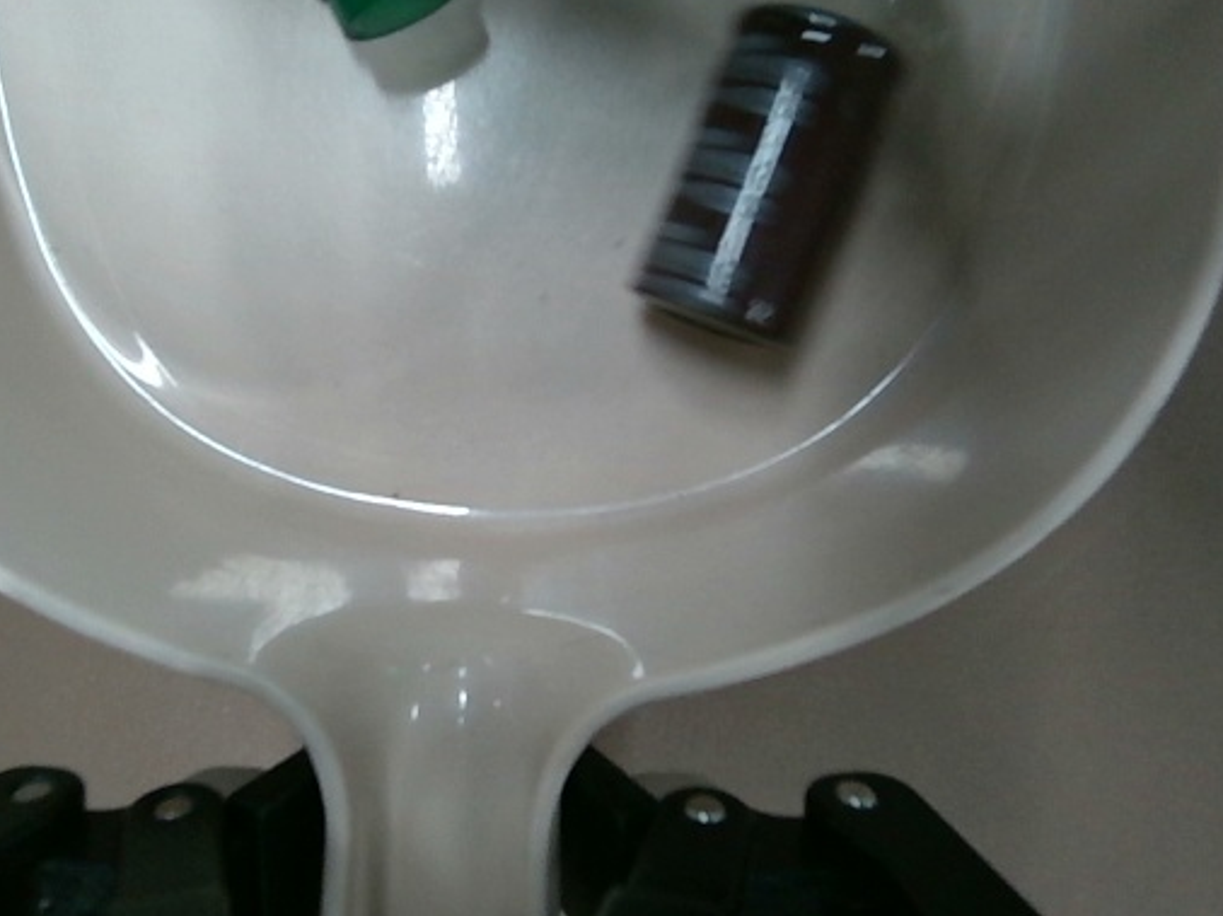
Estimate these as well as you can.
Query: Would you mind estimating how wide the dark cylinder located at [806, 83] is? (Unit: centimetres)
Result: 3.4
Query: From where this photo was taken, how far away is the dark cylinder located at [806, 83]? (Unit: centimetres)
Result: 18.4
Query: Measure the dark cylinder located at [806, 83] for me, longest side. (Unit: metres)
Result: 0.066
